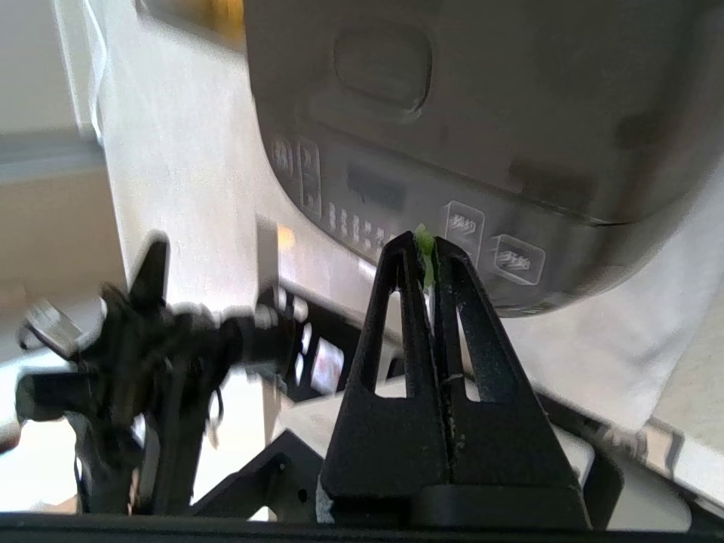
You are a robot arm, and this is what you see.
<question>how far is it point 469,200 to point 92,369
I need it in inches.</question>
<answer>20.8 inches</answer>
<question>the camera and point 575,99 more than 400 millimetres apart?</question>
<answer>nope</answer>
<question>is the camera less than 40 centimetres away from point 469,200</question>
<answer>yep</answer>
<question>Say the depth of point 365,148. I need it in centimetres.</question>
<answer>26.1 centimetres</answer>
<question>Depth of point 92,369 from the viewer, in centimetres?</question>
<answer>57.4 centimetres</answer>
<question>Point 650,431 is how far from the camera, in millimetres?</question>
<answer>387 millimetres</answer>
